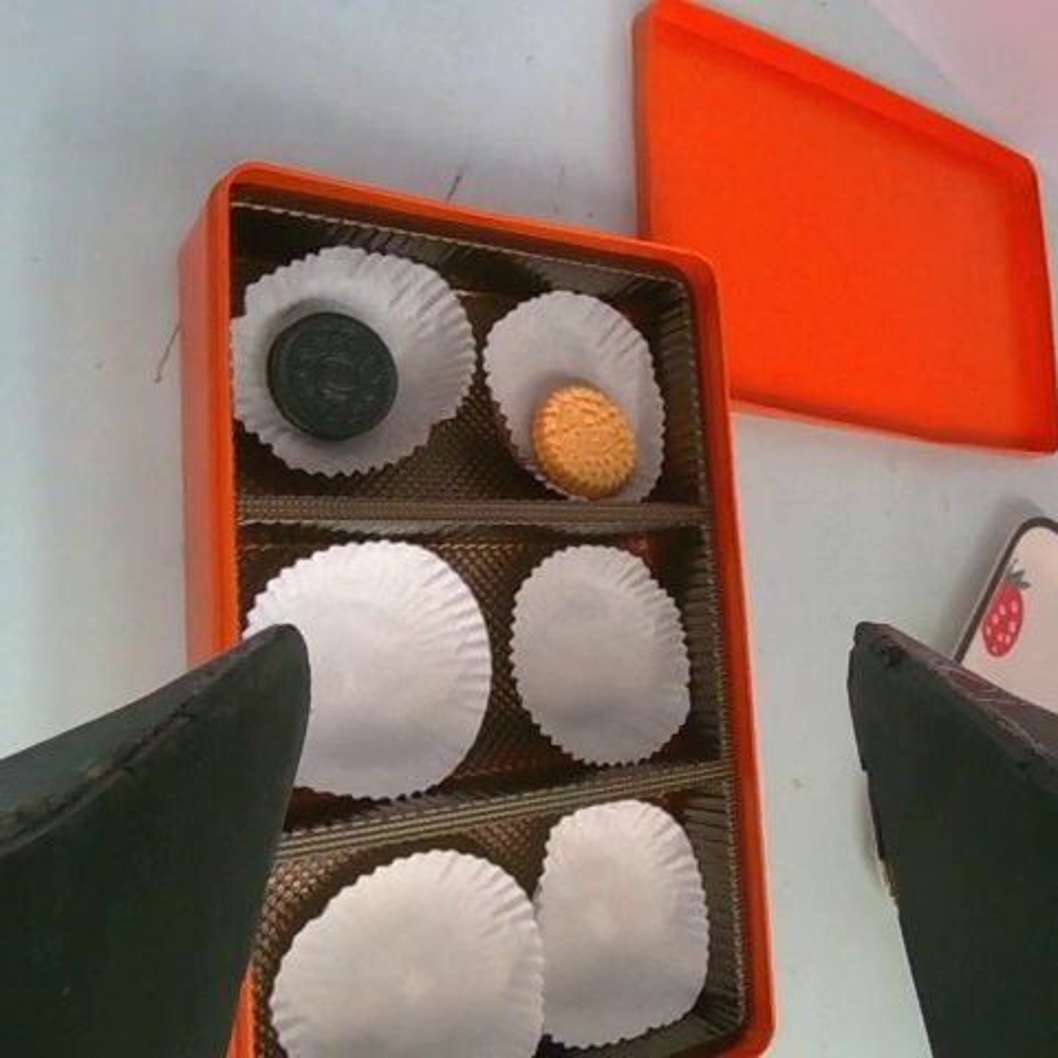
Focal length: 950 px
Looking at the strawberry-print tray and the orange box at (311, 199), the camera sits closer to the orange box.
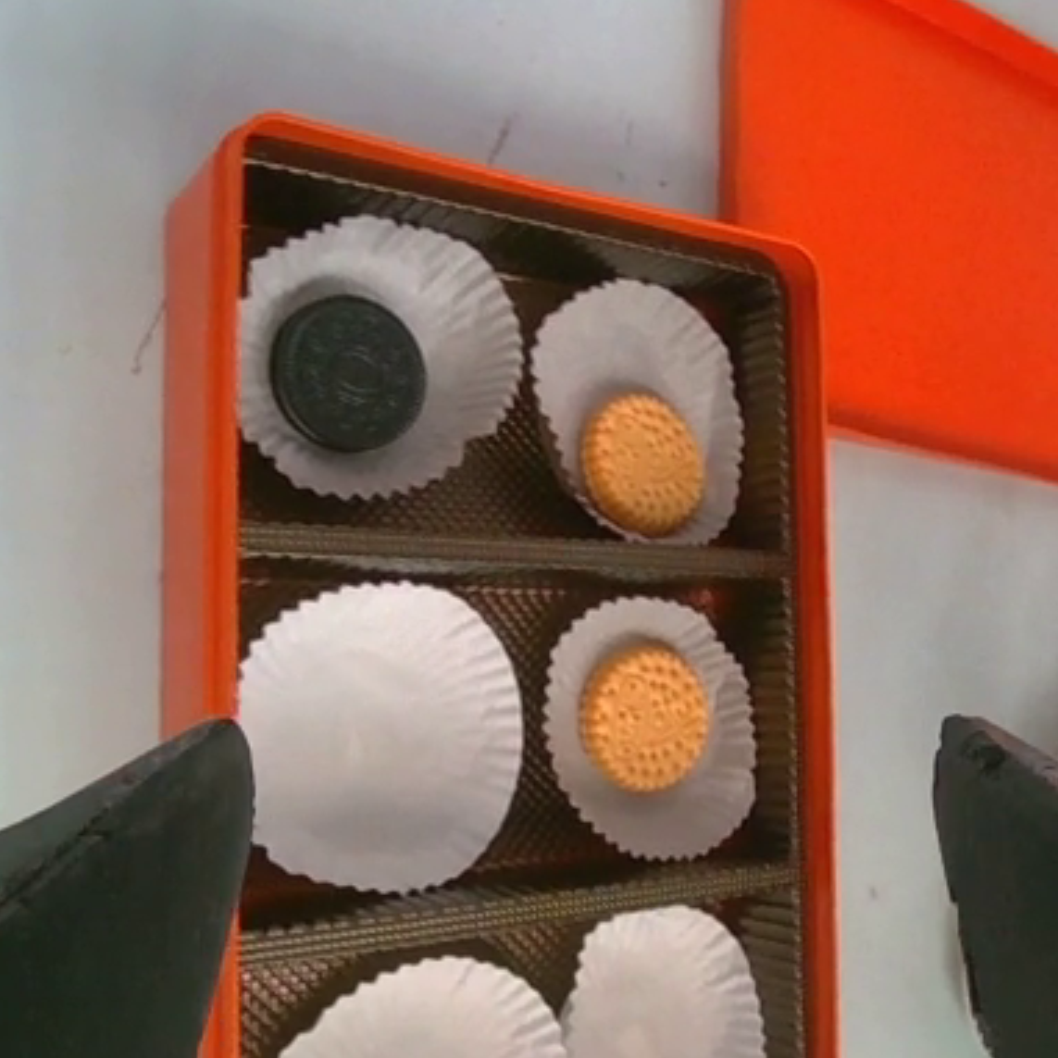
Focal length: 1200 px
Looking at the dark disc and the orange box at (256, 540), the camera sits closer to the orange box.
